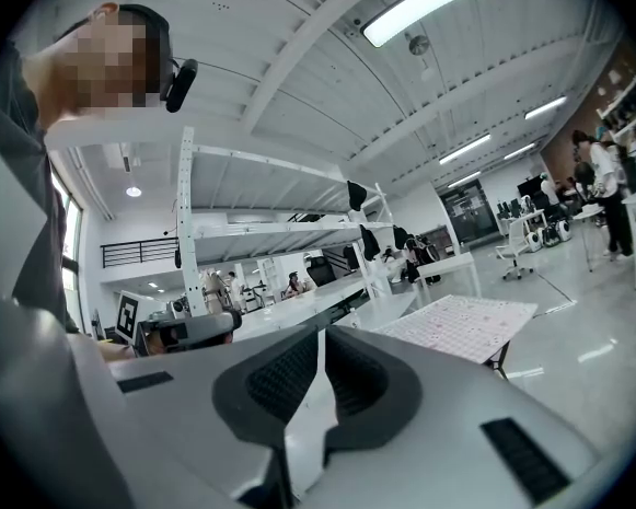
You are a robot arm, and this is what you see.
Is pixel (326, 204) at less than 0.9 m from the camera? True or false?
false
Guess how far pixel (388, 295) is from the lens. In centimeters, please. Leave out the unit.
201.4
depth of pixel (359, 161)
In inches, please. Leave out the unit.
98.2
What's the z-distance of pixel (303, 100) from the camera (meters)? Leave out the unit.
1.308
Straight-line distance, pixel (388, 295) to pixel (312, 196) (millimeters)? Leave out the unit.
1537
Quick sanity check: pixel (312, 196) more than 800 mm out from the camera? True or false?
true
